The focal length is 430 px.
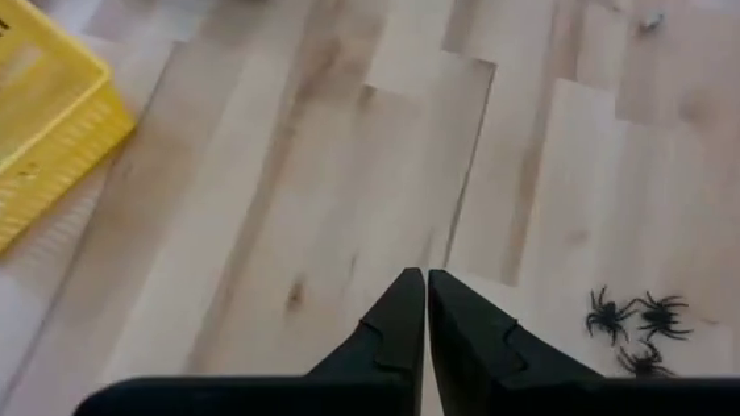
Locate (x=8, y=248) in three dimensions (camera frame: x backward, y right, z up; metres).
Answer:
(-0.276, -0.229, -0.026)

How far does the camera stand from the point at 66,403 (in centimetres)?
24.6

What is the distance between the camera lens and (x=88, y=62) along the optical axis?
0.254 meters

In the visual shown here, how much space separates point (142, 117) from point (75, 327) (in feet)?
0.466

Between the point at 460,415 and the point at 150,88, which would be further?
the point at 150,88

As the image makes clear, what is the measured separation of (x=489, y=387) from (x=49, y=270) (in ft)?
0.993

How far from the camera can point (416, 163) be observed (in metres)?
0.283

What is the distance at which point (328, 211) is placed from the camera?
27.5 centimetres

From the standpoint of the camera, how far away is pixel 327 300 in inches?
10.14

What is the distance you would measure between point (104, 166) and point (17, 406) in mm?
149

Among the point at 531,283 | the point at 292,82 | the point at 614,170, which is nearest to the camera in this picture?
the point at 531,283

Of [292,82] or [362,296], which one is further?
[292,82]

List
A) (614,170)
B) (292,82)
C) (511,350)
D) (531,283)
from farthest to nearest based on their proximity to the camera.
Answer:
(292,82) > (614,170) > (531,283) > (511,350)

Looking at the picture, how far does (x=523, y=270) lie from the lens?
258 mm

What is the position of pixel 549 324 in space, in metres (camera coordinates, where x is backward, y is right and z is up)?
(-0.248, 0.107, -0.069)

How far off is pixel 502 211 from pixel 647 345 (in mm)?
115

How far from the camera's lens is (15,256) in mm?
275

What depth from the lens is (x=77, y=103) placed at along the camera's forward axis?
0.794 ft

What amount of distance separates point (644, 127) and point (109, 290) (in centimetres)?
36.5

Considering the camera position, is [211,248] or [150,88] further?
[150,88]

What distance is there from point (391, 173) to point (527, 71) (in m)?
0.126

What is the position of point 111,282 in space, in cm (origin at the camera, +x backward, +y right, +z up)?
(-26.7, -15.9, -4.6)

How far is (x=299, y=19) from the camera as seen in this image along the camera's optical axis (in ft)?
1.062
